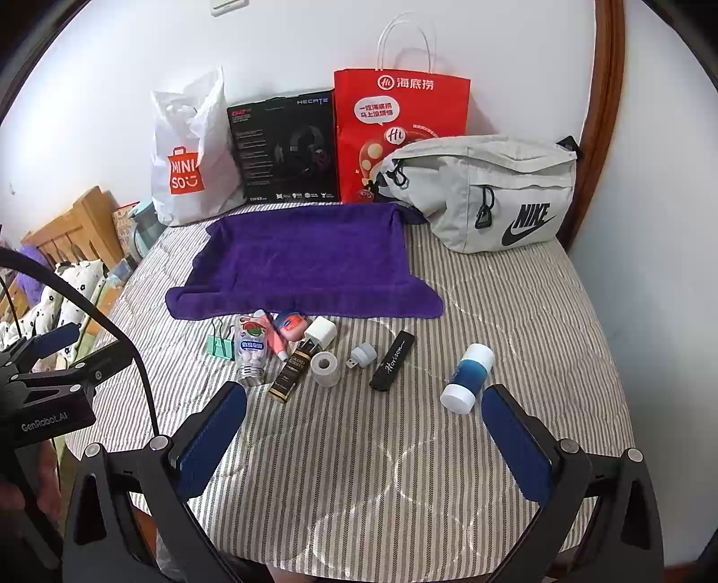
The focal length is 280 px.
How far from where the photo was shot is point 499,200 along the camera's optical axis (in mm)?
358

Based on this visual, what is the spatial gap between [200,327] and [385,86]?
0.473m

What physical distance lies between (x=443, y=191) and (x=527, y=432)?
0.380 meters

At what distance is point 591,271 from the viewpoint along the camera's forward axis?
1.701 ft

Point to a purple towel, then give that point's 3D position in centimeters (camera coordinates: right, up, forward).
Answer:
(305, 265), at (-9.1, 6.3, 42.0)

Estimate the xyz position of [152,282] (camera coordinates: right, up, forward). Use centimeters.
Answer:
(-41.2, 4.5, 42.2)

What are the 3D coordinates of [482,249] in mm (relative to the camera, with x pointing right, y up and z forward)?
(191, 91, 413)

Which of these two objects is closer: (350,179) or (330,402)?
(330,402)

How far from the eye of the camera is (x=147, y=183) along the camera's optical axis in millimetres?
549

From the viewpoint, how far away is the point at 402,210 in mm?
455

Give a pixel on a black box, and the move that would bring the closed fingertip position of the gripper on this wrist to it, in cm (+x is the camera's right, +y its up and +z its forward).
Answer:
(285,153), offset (-15.4, 33.3, 33.4)

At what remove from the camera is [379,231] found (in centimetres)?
46.6

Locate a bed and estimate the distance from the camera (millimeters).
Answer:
(516,292), 383 millimeters

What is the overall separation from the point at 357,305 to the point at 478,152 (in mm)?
275

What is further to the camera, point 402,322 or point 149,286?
point 149,286

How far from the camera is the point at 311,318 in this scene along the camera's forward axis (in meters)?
0.361

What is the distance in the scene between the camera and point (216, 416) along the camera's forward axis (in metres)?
0.081

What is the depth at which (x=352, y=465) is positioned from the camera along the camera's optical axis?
0.242 m

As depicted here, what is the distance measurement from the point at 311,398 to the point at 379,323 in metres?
0.129

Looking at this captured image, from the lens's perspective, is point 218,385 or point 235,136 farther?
point 235,136
